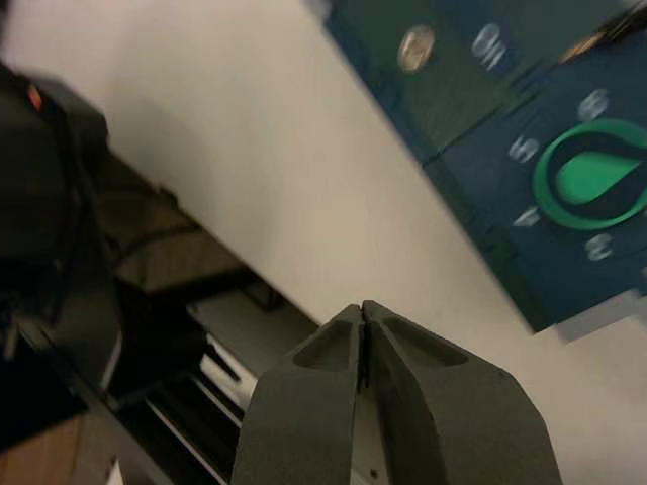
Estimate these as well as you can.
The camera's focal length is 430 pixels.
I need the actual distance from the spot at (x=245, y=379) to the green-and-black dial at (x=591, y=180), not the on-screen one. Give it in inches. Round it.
Around 17 in.
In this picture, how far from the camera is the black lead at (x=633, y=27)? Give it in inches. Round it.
Around 7 in.
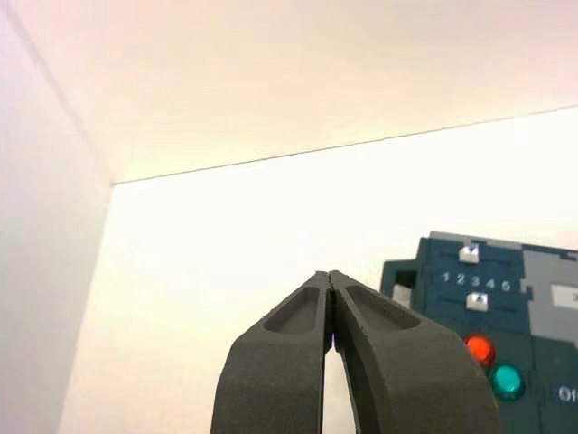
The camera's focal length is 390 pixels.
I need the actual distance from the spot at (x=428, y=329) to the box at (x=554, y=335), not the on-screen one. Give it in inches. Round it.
Around 14 in.
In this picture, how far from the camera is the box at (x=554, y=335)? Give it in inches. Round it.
Around 14 in.
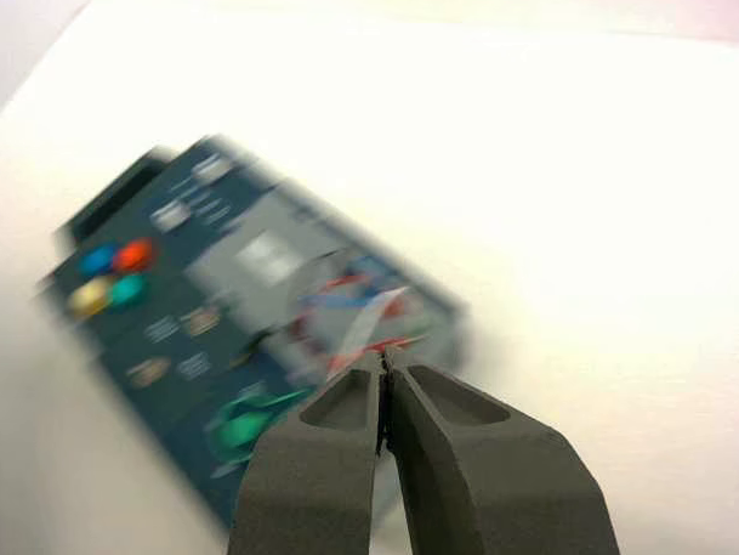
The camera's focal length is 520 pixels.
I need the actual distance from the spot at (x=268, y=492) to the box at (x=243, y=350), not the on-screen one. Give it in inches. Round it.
Around 13 in.
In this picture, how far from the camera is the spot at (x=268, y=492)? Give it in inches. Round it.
Around 3 in.
